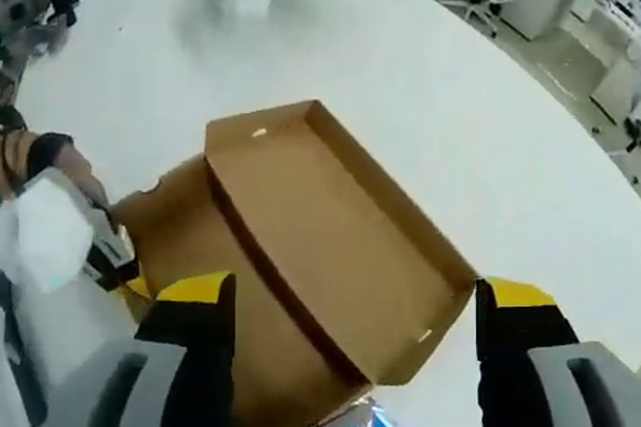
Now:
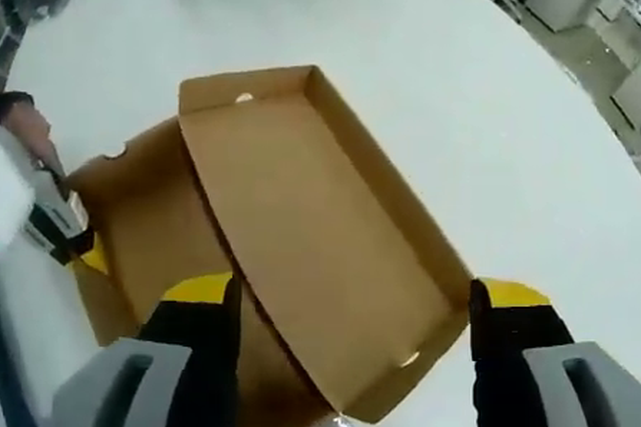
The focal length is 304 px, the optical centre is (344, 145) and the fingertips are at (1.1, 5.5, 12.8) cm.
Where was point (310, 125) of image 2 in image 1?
[317, 151]
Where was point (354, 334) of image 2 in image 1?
[377, 317]
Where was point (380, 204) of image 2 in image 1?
[384, 213]
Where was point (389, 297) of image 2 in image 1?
[401, 287]
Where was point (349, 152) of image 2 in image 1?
[352, 172]
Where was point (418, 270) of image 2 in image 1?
[422, 263]
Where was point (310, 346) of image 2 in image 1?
[344, 329]
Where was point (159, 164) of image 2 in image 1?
[191, 195]
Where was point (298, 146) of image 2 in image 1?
[310, 171]
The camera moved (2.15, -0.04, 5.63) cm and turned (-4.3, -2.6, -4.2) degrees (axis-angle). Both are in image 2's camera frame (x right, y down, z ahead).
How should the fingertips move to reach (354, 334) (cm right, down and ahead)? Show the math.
Match in image 1: (377, 317)
Lens distortion: noticeable, but triangulation still works here
With the camera's turn undone = (377, 317) rotated by (4.3, 2.6, 4.2) degrees = (378, 291)
Disparity in y = 291 - 334 = -43 px
Pixels from centre = 291 - 145 = 146 px
Depth = (focal length * move down - pixels from centre * move ahead) / disparity = (304 * (-0.04) - 146 * 5.63) / (-43) = (-12.16 - 821.98) / (-43) = -834.14 / (-43) = 19.4 cm
Right of the camera: about 0.8 cm
Down from the camera: about 14.1 cm
Offset = (right, down, depth) - fingertips = (0.8, 14.1, 19.4) - (1.1, 5.5, 12.8) = (-0.3, 8.6, 6.6) cm
Between the fingers? no
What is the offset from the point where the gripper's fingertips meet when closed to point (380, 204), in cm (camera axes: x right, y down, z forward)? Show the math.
Match in image 1: (384, 213)
Lens distortion: too large to triangulate
Depth by eye: about 28.9 cm
Right of the camera: about 3.6 cm
Down from the camera: about 5.7 cm
Offset = (right, down, depth) - fingertips = (3.6, 5.7, 28.9) - (1.1, 5.5, 12.8) = (2.5, 0.2, 16.1) cm
Between the fingers? no
